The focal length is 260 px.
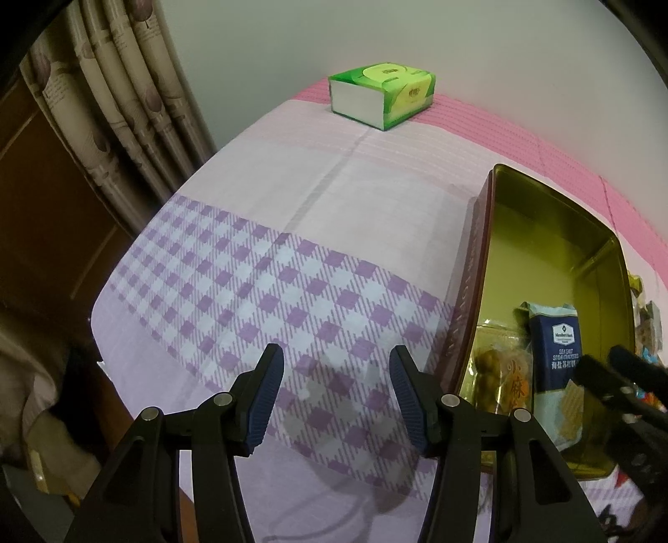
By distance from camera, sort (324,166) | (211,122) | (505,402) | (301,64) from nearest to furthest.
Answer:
(505,402)
(324,166)
(301,64)
(211,122)

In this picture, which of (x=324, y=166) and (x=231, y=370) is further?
(x=324, y=166)

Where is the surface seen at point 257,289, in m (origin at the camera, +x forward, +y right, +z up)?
(0.191, -0.060, -0.005)

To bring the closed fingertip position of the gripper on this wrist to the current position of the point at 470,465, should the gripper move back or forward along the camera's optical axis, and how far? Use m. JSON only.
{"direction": "back", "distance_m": 0.085}

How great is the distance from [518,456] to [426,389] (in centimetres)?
4.3

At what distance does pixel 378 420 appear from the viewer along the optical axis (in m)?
0.142

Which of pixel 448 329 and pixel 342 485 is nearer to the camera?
pixel 342 485

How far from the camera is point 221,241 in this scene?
0.216 m

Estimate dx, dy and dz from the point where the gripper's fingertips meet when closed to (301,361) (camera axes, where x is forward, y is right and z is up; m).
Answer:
(0.032, -0.022, -0.017)

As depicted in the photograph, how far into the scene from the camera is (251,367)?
0.164 meters

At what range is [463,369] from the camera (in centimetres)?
11.1

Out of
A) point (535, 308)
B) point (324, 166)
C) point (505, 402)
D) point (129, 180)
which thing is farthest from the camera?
point (129, 180)

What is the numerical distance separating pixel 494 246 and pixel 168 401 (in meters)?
0.300

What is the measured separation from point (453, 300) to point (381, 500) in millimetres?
149

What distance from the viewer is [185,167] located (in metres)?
0.732

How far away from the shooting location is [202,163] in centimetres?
77.9

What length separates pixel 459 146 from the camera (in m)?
0.266

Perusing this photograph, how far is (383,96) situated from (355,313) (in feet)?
0.829

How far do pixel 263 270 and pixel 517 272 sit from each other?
0.215 m

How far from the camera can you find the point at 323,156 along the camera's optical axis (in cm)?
26.0

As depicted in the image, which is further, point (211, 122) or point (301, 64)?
point (211, 122)

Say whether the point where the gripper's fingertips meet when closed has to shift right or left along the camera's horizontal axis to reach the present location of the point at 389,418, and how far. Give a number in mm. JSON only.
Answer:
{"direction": "right", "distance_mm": 34}

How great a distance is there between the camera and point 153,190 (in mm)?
654

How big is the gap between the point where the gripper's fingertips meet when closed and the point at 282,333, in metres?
0.056

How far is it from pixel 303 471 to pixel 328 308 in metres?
0.113

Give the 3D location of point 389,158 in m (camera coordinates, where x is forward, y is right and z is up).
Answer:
(0.254, 0.059, 0.136)

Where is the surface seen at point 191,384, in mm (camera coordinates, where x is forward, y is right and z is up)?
(160, -108, -76)
